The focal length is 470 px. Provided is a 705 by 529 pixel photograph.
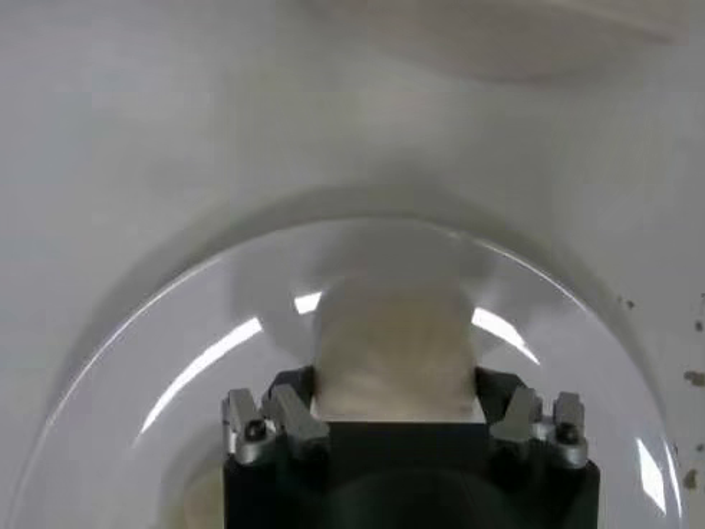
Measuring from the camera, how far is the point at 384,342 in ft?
0.764

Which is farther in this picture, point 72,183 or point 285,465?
point 72,183

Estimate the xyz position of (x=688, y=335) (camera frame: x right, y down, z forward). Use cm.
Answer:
(19.2, 4.1, 25.9)

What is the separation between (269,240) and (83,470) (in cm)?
13.3

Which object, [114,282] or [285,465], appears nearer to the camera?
[285,465]

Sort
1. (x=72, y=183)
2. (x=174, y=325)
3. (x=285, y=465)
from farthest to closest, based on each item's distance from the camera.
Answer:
(x=72, y=183) → (x=174, y=325) → (x=285, y=465)

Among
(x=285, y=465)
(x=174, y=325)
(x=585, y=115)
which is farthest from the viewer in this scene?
(x=585, y=115)

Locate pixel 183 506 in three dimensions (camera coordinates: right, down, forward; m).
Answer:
(-0.081, 0.116, 0.227)

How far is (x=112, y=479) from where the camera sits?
0.220 metres

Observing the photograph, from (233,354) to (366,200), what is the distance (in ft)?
0.335

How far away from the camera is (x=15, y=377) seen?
23.2 cm

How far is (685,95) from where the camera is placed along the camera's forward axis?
0.859ft

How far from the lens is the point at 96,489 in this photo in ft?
0.712

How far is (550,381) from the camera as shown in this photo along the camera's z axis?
0.240 metres

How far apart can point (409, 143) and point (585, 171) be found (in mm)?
100

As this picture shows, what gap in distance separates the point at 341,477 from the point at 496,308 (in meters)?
0.129

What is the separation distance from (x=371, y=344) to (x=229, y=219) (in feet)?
0.313

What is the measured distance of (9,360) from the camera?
232mm

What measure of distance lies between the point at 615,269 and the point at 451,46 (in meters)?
0.153

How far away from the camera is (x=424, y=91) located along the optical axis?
0.820ft

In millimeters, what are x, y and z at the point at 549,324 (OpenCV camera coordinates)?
(100, 30, 233)

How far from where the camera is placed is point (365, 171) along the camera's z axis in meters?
0.247

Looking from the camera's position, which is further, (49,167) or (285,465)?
(49,167)
